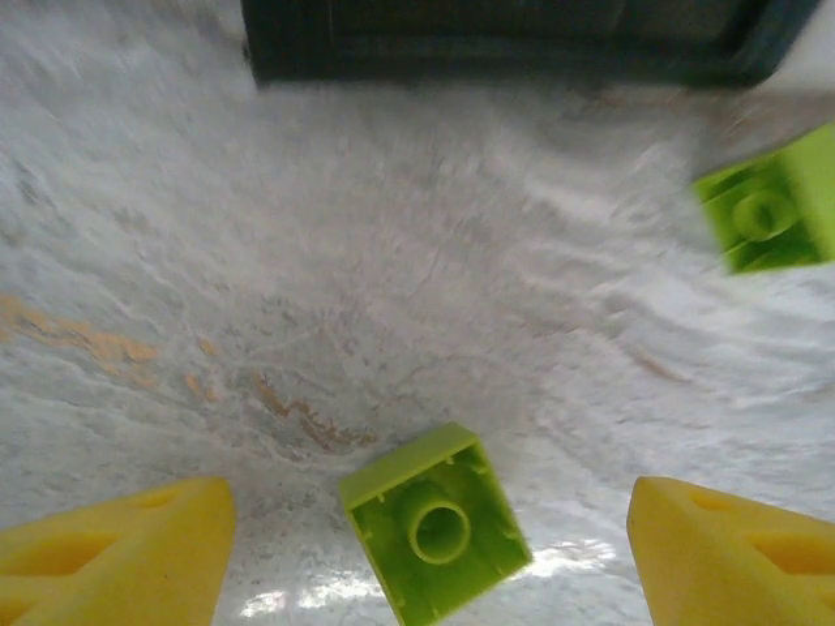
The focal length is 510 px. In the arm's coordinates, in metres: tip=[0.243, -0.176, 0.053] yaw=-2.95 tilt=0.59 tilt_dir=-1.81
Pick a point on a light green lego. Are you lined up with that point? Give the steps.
Light green lego: pixel (437, 528)
Going straight down, the gripper lands at: (406, 480)
Gap right in the image ≈ 0.008 m
Gap up in the image ≈ -0.012 m
Image right, in the arm's axes = (cos(yaw), sin(yaw)) = (cos(-2.95), sin(-2.95)) = (-0.982, -0.190)
Image up, in the arm's axes = (-sin(yaw), cos(yaw)) = (0.190, -0.982)
Move = gap right * image right + gap up * image up = 0.008 * (-0.982, -0.190) + (-0.012) * (0.190, -0.982) = (-0.010, 0.010) m
Target = tip + move = (0.243, -0.176) + (-0.010, 0.010) = (0.233, -0.166) m
Distance to move = sqrt((-0.010)^2 + 0.010^2) = 0.014 m
Lined up (within 0.02 m)? 0.014 < 0.02, so yes
